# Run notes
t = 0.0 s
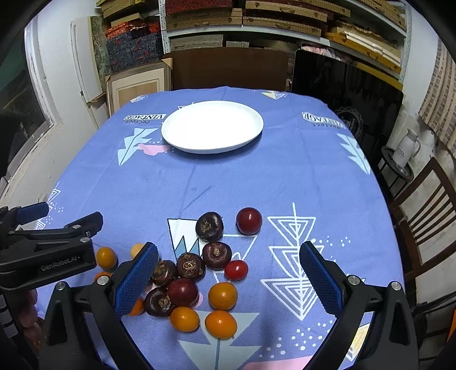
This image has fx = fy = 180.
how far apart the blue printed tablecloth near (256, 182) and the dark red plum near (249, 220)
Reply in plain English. roughly 103 mm
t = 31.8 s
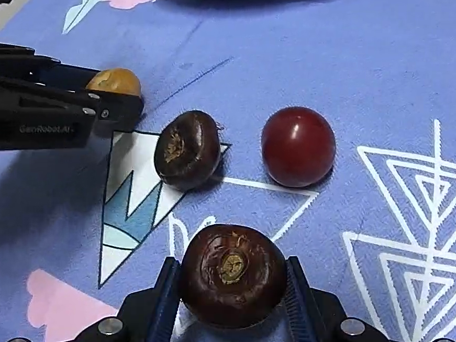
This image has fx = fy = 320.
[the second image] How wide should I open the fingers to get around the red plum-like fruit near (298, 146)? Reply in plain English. 37 mm, roughly.
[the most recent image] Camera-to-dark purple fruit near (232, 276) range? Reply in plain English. Approximately 109 mm.
